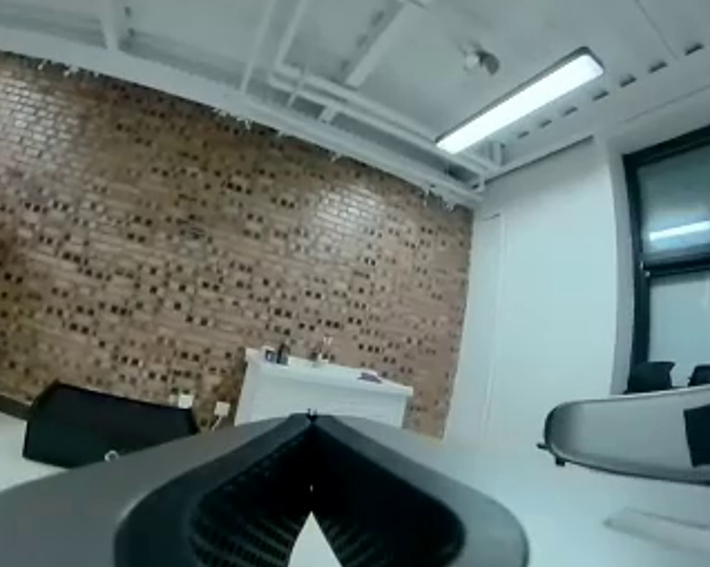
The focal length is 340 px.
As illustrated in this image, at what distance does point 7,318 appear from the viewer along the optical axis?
1.403m

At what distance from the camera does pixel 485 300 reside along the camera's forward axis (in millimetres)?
2775

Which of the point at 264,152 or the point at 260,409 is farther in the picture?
the point at 264,152

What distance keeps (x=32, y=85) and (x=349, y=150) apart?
7.944 feet

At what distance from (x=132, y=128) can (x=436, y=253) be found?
254.4cm

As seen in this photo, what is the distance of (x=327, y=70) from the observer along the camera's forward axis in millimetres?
2147

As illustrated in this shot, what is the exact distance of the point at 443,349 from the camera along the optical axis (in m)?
2.847

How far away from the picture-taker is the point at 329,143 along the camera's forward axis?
2435 mm

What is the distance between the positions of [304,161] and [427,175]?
3.470 feet

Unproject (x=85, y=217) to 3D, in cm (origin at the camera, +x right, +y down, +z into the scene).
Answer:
(-165.2, -39.2, 166.2)

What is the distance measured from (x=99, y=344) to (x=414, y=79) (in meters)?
2.708

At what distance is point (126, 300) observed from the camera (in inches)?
69.44

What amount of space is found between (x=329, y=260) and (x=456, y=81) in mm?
1550

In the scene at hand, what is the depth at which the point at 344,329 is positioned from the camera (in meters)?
2.432

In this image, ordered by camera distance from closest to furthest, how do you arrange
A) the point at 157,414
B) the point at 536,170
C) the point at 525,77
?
the point at 157,414 < the point at 525,77 < the point at 536,170

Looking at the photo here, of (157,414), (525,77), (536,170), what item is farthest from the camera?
(536,170)

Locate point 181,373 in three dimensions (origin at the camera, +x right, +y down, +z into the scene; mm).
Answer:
(-1059, 581, 1895)

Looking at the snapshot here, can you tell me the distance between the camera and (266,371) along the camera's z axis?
1.717m

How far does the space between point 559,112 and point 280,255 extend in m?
2.321

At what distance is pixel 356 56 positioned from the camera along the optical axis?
6.559ft

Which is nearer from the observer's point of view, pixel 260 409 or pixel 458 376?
pixel 260 409

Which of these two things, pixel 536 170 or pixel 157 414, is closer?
pixel 157 414

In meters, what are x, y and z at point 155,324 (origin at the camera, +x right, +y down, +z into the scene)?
(-1.214, 0.271, 1.840)
